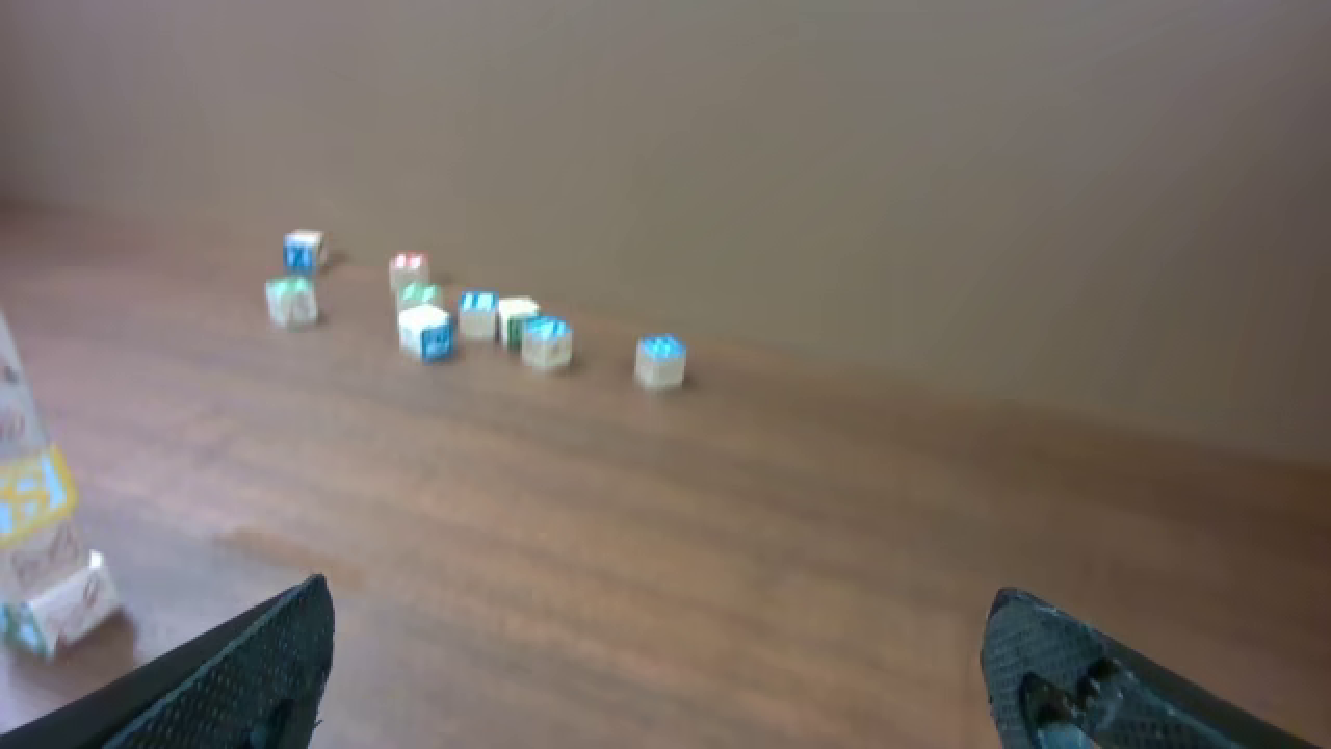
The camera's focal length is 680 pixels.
What camera-frame translation would place the small wooden cube at 423,321 exactly where the pale cube at 658,371 is (left/right, up/down, forward/back)?

right: 18.8 centimetres, down: 4.0 centimetres, back: 0.4 centimetres

Is the small wooden cube at 423,321 more than 7.9 centimetres wide from edge to edge?

no

